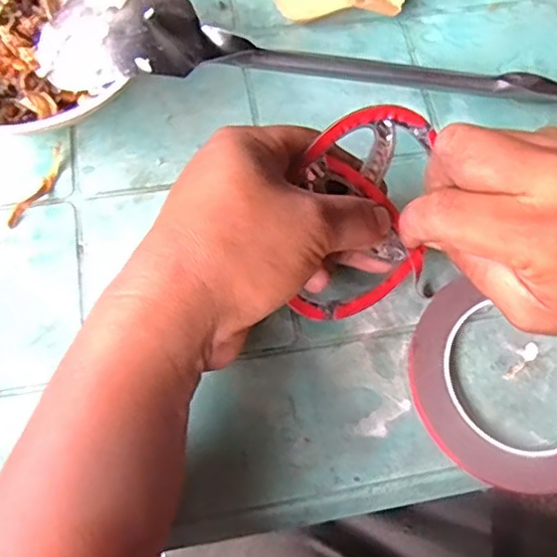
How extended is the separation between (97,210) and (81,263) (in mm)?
33

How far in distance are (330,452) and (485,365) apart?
9.2cm

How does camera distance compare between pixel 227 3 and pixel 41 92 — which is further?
pixel 227 3

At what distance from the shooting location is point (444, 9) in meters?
0.419

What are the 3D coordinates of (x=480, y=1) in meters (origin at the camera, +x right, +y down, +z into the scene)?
(0.135, -0.184, 0.422)

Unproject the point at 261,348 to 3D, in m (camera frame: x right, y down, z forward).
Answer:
(-0.009, 0.036, 0.326)

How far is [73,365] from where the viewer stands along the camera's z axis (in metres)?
0.240

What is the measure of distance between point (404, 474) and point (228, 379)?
0.097 meters

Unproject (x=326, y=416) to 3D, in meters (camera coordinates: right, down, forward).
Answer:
(0.024, 0.068, 0.315)

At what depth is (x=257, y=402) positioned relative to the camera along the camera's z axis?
0.317 metres

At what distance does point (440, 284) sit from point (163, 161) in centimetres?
17.1

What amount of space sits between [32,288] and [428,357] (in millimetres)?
207

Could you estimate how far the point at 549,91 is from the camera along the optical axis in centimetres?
39.5

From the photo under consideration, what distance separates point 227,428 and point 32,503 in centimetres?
10.6

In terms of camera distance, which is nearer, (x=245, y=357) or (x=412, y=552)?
(x=245, y=357)

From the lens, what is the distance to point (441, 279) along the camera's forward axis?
1.129ft

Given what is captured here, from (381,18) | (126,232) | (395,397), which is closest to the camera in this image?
(395,397)

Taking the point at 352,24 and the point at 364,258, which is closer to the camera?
the point at 364,258

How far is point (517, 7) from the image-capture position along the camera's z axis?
421 millimetres

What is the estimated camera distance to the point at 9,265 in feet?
1.112

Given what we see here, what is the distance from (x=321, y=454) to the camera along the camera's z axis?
1.015 ft

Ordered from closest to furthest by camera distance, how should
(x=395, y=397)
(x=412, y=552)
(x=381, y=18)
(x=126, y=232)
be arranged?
(x=395, y=397) → (x=126, y=232) → (x=381, y=18) → (x=412, y=552)

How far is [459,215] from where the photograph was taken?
27.1 centimetres
